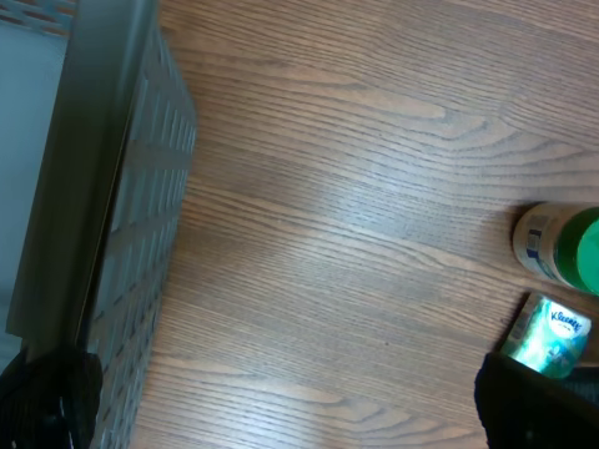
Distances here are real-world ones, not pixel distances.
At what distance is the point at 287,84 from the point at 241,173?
0.090 metres

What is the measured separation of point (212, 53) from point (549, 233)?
317 mm

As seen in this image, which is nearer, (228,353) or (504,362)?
(504,362)

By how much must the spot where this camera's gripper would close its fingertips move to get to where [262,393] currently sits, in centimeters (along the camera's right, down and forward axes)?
(-3.1, 13.0, 29.6)

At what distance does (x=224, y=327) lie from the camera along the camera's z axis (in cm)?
38.2

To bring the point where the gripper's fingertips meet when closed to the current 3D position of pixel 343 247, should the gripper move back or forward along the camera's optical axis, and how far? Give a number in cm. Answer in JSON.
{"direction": "forward", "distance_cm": 28.2}

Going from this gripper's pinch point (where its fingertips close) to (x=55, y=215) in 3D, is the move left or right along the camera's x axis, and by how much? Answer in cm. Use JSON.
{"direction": "left", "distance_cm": 5.5}

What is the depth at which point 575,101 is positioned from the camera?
36.9cm

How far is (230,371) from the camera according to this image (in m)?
0.387

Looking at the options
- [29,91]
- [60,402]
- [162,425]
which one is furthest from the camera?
[162,425]

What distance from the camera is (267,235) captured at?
0.374 meters

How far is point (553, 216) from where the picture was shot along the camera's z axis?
0.331 meters

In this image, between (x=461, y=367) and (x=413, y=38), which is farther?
(x=461, y=367)

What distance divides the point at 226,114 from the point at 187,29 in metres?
0.081

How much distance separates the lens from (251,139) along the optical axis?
364mm

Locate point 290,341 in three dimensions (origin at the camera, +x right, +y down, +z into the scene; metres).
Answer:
(-0.009, 0.111, 0.385)

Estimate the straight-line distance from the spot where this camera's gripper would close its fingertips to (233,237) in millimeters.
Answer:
284

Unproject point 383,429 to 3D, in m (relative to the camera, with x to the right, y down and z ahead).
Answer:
(0.082, 0.201, 0.398)

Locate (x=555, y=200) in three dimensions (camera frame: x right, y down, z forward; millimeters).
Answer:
(235, -22, 378)

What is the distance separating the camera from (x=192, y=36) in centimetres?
35.3

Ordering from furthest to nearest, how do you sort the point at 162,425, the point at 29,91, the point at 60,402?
the point at 162,425
the point at 29,91
the point at 60,402

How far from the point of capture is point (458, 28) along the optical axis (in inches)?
14.17

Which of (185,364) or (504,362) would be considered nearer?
(504,362)

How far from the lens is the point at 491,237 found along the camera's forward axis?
380mm

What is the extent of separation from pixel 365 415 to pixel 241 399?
12.1 centimetres

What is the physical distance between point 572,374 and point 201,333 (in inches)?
13.16

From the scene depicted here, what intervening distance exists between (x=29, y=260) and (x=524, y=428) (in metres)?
0.117
